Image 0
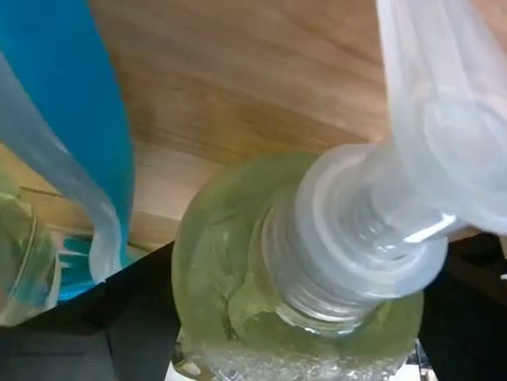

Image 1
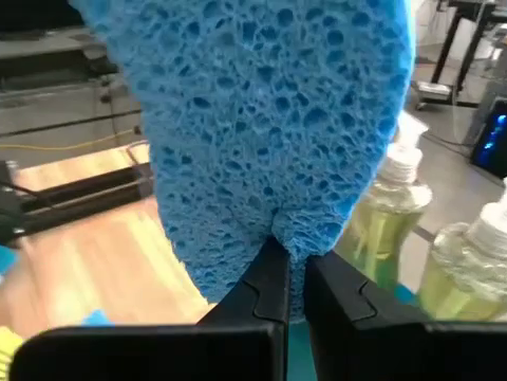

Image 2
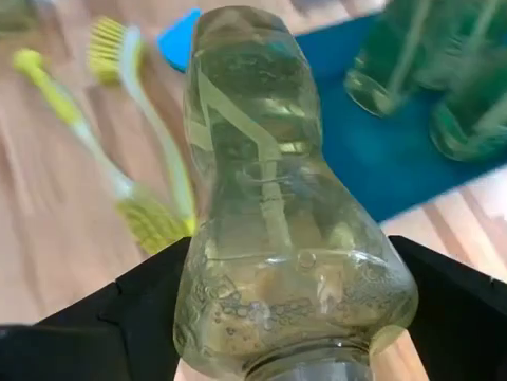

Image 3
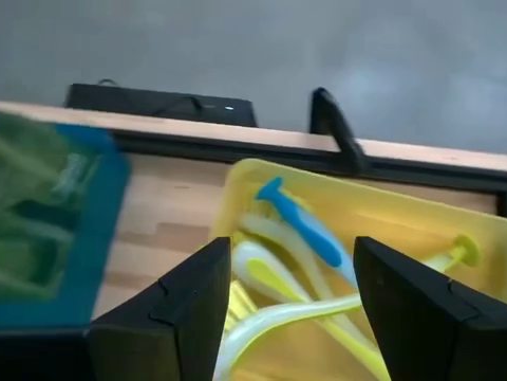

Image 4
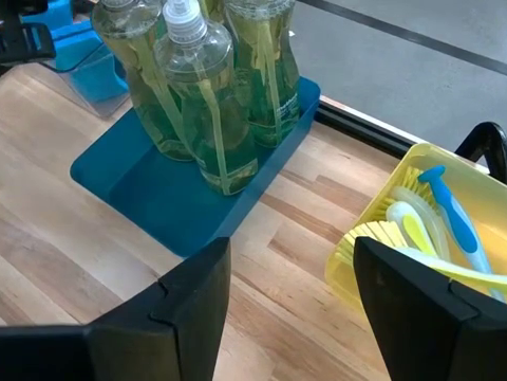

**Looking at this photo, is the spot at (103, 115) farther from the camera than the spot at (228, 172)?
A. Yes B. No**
A

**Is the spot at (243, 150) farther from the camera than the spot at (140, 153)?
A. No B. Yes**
A

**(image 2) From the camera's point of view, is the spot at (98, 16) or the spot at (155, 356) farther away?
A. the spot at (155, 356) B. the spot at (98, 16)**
B

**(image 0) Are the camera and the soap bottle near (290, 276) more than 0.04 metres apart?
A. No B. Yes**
B

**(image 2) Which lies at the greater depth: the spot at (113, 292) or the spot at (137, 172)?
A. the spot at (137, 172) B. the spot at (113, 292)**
A

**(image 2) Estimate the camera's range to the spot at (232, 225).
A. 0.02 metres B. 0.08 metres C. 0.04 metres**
B

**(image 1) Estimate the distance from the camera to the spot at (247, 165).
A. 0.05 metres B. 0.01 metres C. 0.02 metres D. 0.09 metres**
D

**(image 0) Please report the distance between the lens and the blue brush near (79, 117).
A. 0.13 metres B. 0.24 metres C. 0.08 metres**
C

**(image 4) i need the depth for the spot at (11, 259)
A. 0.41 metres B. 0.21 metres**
A

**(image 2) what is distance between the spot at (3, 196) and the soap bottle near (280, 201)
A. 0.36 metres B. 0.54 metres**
A

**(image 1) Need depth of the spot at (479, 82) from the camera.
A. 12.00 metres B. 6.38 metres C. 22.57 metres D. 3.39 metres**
D

